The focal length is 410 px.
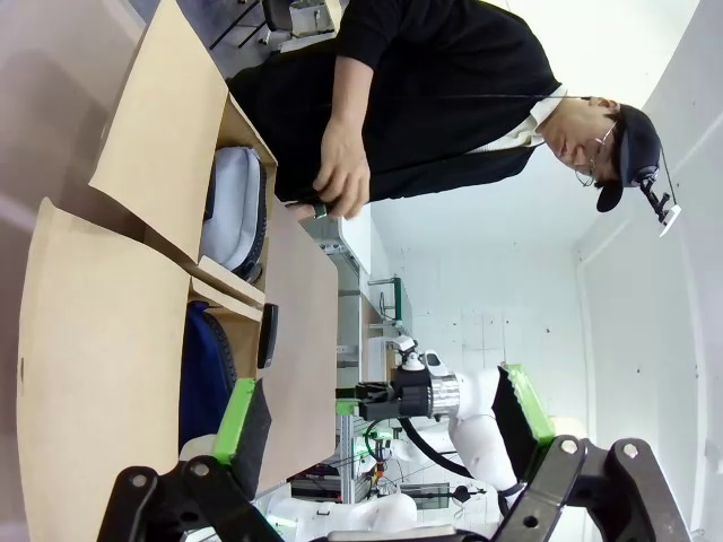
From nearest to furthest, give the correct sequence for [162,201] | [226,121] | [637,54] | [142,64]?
[142,64]
[162,201]
[226,121]
[637,54]

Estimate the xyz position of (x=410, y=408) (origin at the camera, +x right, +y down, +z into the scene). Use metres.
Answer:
(0.086, 0.229, 0.689)

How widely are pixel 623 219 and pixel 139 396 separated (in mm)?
2977

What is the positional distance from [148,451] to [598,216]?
3.292m

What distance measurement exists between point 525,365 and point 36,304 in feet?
11.165

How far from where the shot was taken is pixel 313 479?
2.335 metres

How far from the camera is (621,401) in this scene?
2410 millimetres

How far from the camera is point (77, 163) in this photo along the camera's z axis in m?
0.336

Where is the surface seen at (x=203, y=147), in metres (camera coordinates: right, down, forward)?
(-0.178, -0.147, 0.425)

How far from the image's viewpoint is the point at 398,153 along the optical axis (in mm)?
778

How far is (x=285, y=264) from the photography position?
883 mm

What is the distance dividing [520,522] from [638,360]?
2.836m

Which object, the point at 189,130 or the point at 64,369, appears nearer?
the point at 64,369

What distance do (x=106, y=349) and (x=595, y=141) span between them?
0.816 m

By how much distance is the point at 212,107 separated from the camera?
444mm

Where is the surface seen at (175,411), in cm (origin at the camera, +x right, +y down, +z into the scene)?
(-17.9, 13.0, 35.4)

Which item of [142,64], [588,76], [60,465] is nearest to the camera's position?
[60,465]

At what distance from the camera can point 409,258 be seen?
3.631m

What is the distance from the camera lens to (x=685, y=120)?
157.9cm

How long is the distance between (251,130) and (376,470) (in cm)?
208.6

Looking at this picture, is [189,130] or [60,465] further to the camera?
[189,130]

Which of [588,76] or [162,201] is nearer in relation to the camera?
[162,201]

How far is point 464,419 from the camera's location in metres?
0.710
